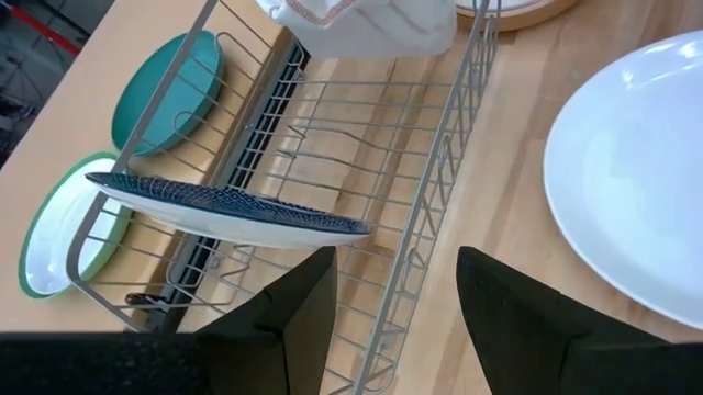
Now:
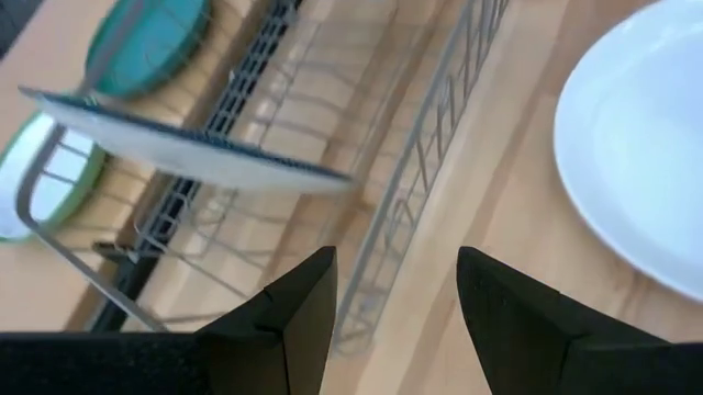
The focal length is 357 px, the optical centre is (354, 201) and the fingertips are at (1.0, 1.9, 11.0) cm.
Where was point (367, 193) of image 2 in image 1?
[379, 237]
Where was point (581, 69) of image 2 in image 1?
[567, 113]
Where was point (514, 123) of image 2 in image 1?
[508, 168]
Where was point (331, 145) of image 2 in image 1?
[342, 194]
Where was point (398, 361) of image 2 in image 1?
[420, 391]
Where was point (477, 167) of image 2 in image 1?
[478, 209]
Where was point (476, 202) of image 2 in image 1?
[480, 242]
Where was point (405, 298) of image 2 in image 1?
[422, 335]
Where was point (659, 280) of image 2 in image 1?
[652, 308]
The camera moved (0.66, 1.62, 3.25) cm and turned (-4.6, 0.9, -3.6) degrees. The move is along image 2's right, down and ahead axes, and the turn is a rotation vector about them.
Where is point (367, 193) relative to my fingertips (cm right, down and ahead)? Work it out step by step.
Match in image 1: (379, 237)
Lens distortion: small
Corrected for the turn = (379, 237) rotated by (4.6, -0.9, 3.6) degrees = (372, 210)
Parallax in y = 210 − 193 = 17 px
Pixels from centre = 210 − 201 = 9 px
Depth = (focal length × move down − pixels from centre × move ahead) / parallax = (357 × 1.62 − 9 × 3.25) / 17 = (578.34 − 29.25) / 17 = 549.09 / 17 = 32.3 cm
Right of the camera = (x − centre x) × depth / focal length = (367 − 354) × 32.3 / 357 = 1.2 cm
Down from the camera = (y − centre y) × depth / focal length = (193 − 201) × 32.3 / 357 = -0.7 cm
From the fingertips = (right, down, depth) − fingertips = (1.2, -0.7, 32.3) − (1.0, 1.9, 11.0) = (0.2, -2.6, 21.3) cm
Between the fingers? no
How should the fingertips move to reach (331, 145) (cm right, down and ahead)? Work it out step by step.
Match in image 1: (342, 194)
Lens distortion: small
Corrected for the turn = (342, 194) rotated by (4.6, -0.9, 3.6) degrees = (338, 164)
Parallax in y = 164 − 145 = 19 px
Pixels from centre = 164 − 201 = -37 px
Depth = (focal length × move down − pixels from centre × move ahead) / parallax = (357 × 1.62 − (-37) × 3.25) / 19 = (578.34 − (-120.25)) / 19 = 698.59 / 19 = 36.8 cm
Right of the camera = (x − centre x) × depth / focal length = (331 − 354) × 36.8 / 357 = -2.4 cm
Down from the camera = (y − centre y) × depth / focal length = (145 − 201) × 36.8 / 357 = -5.8 cm
From the fingertips = (right, down, depth) − fingertips = (-2.4, -5.8, 36.8) − (1.0, 1.9, 11.0) = (-3.4, -7.7, 25.8) cm
Between the fingers? no
